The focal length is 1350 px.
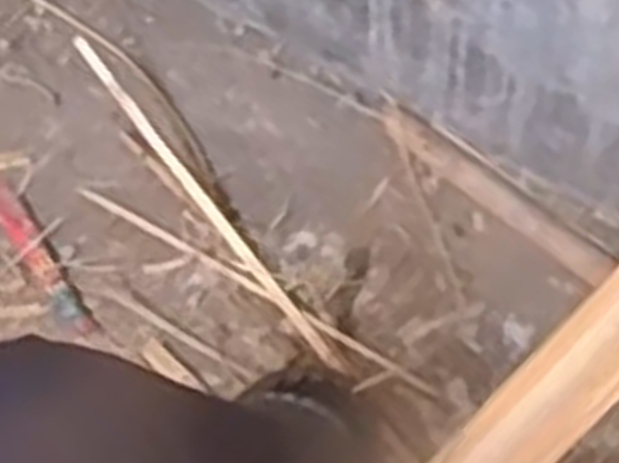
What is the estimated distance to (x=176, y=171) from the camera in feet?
3.844

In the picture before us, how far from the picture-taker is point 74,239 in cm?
113.8

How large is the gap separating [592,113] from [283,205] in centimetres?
27.4

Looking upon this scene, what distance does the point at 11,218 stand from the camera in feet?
3.764

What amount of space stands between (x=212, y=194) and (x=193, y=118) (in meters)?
0.085

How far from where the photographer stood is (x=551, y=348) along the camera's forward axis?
259mm

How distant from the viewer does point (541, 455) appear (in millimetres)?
257

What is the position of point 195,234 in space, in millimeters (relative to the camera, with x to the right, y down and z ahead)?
(-96, 2, 1139)

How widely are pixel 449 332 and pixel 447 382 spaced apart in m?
0.043

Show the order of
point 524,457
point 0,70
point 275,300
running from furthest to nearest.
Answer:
point 0,70
point 275,300
point 524,457

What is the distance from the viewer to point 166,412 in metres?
0.531

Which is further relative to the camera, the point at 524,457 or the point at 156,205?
the point at 156,205

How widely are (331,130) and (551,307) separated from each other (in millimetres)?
252

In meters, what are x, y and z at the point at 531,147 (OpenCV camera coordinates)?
(0.183, -0.070, 1.116)

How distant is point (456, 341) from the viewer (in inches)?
42.45

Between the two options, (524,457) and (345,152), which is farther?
(345,152)

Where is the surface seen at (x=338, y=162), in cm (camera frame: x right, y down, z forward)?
(2.5, -5.9, 116.2)

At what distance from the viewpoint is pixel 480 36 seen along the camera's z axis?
1045 mm

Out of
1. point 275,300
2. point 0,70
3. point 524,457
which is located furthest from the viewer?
point 0,70

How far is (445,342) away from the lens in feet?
3.536

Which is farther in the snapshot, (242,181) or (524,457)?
(242,181)

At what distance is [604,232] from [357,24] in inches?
10.60
